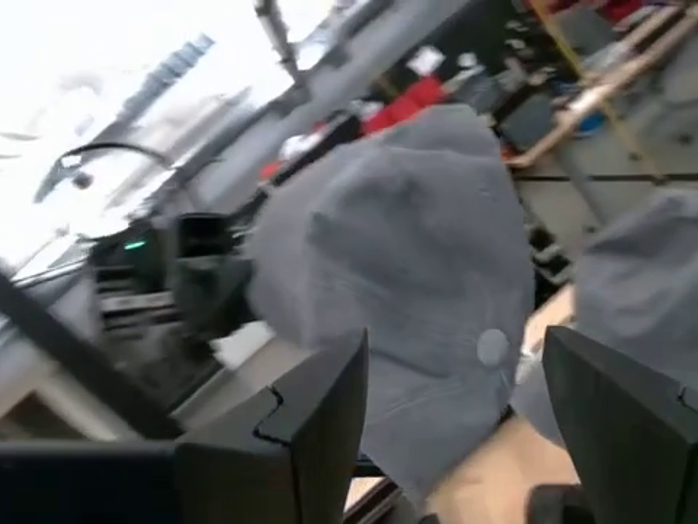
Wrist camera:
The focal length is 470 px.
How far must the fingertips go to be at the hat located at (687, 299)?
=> 0.268 m away.
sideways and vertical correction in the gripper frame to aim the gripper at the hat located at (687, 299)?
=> Go 0.176 m right and 0.075 m down.
